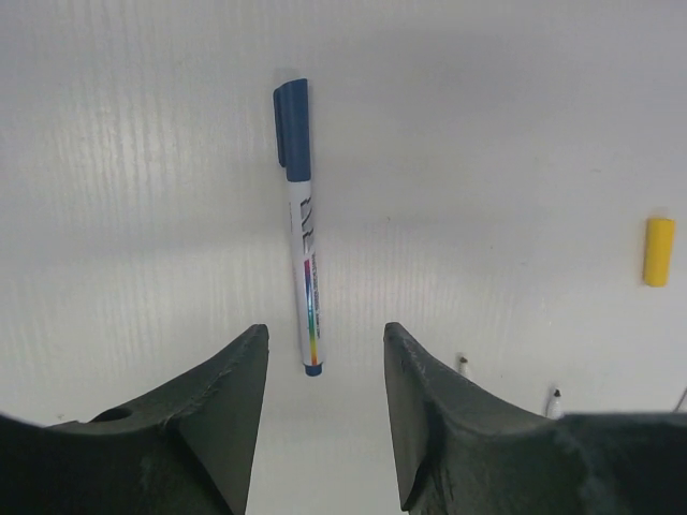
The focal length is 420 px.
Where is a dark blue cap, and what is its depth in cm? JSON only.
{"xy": [292, 123], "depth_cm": 17.4}
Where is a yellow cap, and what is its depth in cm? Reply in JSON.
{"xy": [659, 227], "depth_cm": 23.1}
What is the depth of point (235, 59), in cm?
16.9
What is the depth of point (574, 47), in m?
0.20
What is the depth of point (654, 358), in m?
0.27
